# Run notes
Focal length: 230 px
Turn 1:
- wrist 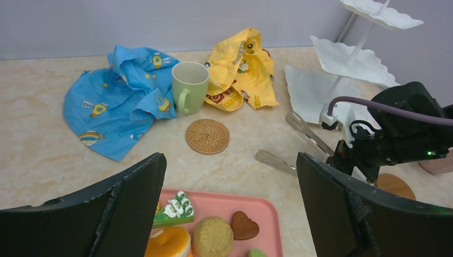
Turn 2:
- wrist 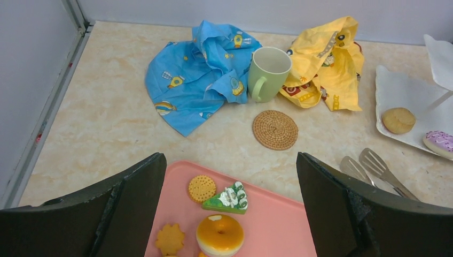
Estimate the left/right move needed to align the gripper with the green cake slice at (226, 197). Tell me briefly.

Looks like 0.006 meters left.

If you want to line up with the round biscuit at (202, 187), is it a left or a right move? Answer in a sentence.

I'd say left.

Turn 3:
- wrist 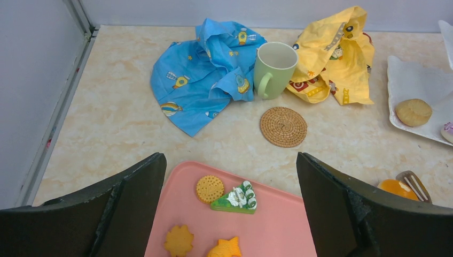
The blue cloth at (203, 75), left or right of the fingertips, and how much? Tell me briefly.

About 0.062 meters left.

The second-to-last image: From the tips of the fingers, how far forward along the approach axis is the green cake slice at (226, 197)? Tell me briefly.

0.069 meters forward.

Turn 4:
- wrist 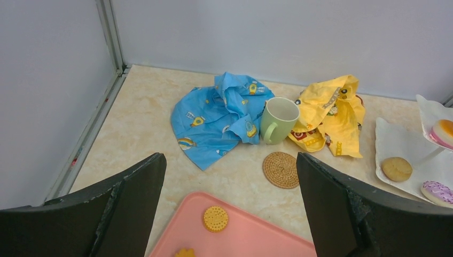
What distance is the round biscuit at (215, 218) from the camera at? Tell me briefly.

About 0.435 meters.

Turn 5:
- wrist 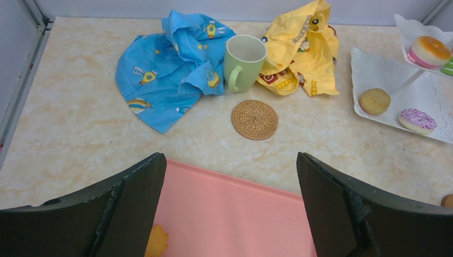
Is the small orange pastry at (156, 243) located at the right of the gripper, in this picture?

no

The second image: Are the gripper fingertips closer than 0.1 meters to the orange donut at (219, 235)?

no

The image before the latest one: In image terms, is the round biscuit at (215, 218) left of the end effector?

yes

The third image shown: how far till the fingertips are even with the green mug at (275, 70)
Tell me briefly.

About 0.282 meters.

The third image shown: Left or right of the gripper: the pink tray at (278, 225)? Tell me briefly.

Right, no doubt.

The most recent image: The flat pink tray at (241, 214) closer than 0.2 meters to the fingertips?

no

